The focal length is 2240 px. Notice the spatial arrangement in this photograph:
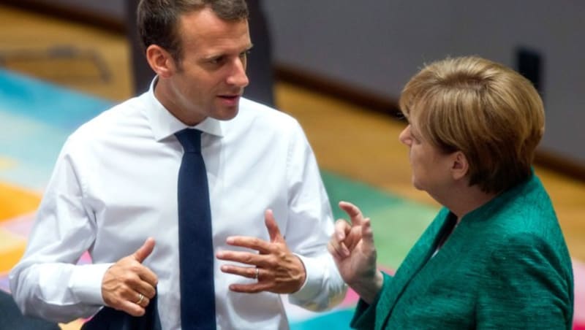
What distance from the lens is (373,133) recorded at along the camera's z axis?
1314cm

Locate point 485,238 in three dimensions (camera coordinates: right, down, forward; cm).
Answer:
(38, 14, 441)

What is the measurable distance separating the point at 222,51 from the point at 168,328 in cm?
71

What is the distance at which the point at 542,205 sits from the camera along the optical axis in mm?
4477

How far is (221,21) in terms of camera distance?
4.93 m

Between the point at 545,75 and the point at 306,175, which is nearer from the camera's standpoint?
the point at 306,175

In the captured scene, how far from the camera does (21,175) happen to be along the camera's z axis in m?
11.2

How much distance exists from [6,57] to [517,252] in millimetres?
11945

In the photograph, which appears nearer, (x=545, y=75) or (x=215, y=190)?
(x=215, y=190)

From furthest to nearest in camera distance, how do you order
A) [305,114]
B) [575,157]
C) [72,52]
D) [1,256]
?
[72,52] → [305,114] → [575,157] → [1,256]

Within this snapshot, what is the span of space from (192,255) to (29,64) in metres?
10.8

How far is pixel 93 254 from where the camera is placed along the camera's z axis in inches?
207

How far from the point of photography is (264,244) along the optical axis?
4812 millimetres

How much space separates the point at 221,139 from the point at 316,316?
123 inches

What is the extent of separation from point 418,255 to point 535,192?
45 centimetres

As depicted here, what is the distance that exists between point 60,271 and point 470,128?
1.18 m

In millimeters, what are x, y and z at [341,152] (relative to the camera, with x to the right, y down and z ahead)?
(275, -71, 12477)

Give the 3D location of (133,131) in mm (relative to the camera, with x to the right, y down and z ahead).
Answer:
(-372, -78, 5227)

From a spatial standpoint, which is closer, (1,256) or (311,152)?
(311,152)

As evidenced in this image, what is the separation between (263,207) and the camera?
525cm

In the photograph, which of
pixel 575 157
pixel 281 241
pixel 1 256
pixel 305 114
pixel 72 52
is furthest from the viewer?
pixel 72 52

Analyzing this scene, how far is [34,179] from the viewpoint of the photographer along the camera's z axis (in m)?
11.1

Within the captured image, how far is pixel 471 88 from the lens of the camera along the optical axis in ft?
14.4
